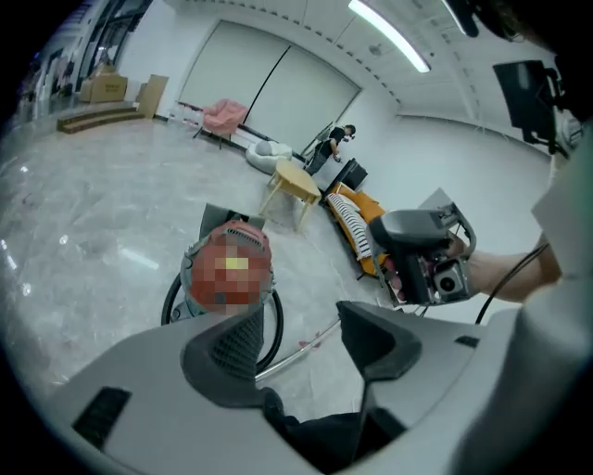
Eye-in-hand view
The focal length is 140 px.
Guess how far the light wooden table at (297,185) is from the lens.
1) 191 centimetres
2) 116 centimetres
2)
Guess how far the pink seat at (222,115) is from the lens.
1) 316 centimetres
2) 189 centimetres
2)
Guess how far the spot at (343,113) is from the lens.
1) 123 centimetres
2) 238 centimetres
2)
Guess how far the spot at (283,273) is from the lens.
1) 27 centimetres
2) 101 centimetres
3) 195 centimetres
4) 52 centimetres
2)
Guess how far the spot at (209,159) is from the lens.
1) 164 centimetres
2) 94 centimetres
1)
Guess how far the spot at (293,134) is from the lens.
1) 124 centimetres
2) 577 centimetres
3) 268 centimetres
3)
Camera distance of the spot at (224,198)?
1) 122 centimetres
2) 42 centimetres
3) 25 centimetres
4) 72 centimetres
1)
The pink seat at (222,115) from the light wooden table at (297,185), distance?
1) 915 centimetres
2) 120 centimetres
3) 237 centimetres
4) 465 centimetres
3)
